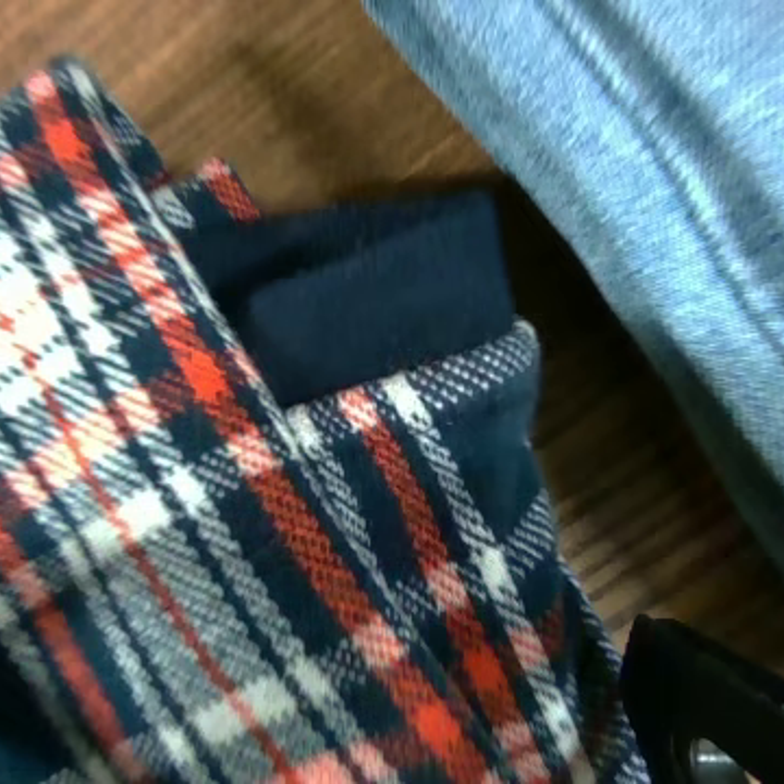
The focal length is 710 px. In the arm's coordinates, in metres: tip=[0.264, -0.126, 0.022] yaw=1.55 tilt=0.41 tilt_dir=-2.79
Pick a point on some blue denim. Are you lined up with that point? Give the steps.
Blue denim: pixel (750, 144)
Spot straight below the gripper: (299, 648)
Error right in the picture ≈ 0.049 m
Error up in the picture ≈ 0.061 m
Picture right, in the arm's axes = (cos(yaw), sin(yaw)) = (cos(1.55), sin(1.55)) = (0.021, 1.000)
Picture up, in the arm's axes = (-sin(yaw), cos(yaw)) = (-1.000, 0.021)
Move = error right × picture right + error up × picture up = 0.049 × (0.021, 1.000) + 0.061 × (-1.000, 0.021) = (-0.060, 0.050) m
Goal = tip + move = (0.264, -0.126) + (-0.060, 0.050) = (0.204, -0.076) m
Length of the move = √((-0.060)² + 0.050²) = 0.078 m
Lined up (within 0.02 m)? 0.078 ≥ 0.02, so no
